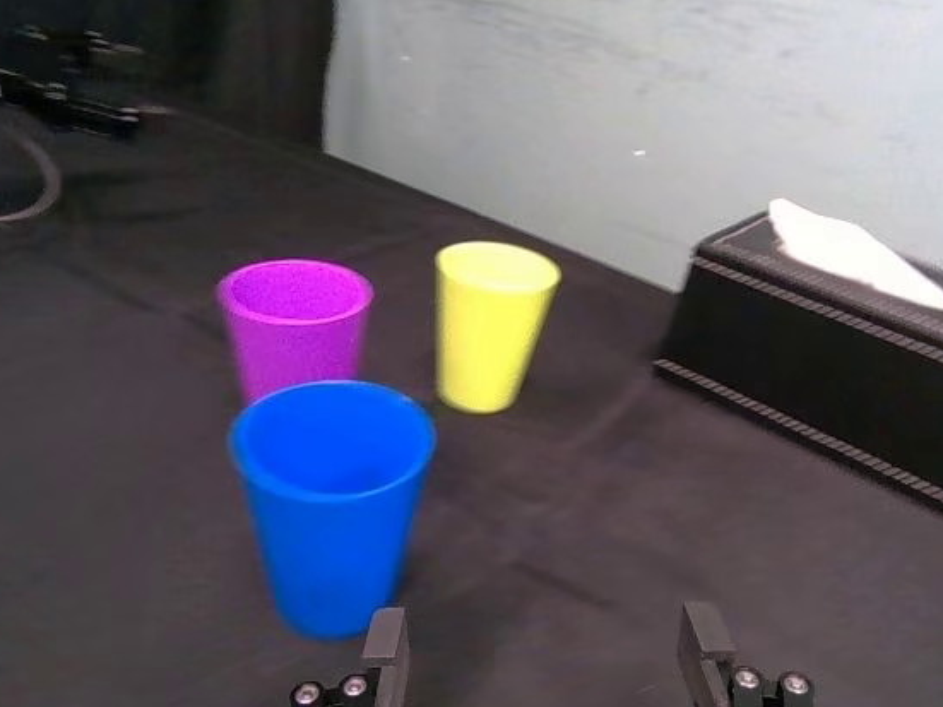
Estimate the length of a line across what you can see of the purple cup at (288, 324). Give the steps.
Real size ≈ 6.2 cm
Edge pixels: (230, 337), (369, 306)
Size in the image = √((369 - 230)² + (337 - 306)²) = 142 px
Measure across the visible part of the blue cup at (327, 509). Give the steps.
Real size ≈ 5.6 cm
Edge pixels: (256, 530), (422, 482)
Size in the image = √((422 - 256)² + (530 - 482)²) = 173 px
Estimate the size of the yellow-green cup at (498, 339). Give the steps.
Real size ≈ 9.5 cm
Edge pixels: (498, 243), (498, 409)
Size in the image = 409 - 243 = 166 px
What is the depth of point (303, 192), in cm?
64.7
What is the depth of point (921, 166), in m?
0.652
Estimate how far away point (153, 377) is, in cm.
37.0
